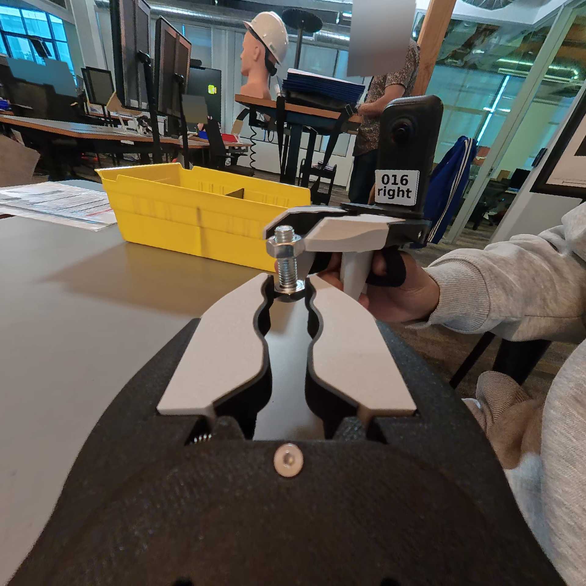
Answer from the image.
Which one's nearer, the point at (218, 88) or the point at (252, 533)? Answer: the point at (252, 533)
nearer the camera? the point at (90, 379) or the point at (438, 231) Answer: the point at (90, 379)
Find the distance between the point at (570, 83) and the camera. A rough figure will do. Write numbers in words. Answer: three hundred forty-five centimetres
distance camera the point at (124, 584)
A rough figure will do. Write numbers in words. Answer: four centimetres
